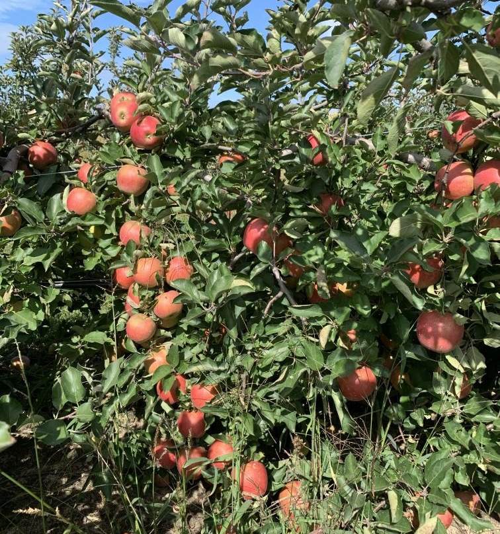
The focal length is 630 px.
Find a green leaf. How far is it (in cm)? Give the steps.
Location: (375, 94)
Edge pixels: (358, 119), (393, 67)
Size in the image = √((393 - 358)² + (119 - 67)²) = 63 px
Physical size ≈ 7.9 cm
Distance from the camera = focal length · physical size / size in the image = 630 · 7.9 / 63 = 79.0 cm
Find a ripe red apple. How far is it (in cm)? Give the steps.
Location: (438, 331)
Edge pixels: (416, 321), (460, 341)
Size in the image = √((460 - 416)² + (341 - 321)²) = 48 px
Physical size ≈ 8.5 cm
Distance from the camera = focal length · physical size / size in the image = 630 · 8.5 / 48 = 111.6 cm
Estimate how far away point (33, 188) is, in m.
1.474
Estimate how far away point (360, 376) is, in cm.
116.0
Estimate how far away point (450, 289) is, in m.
1.093
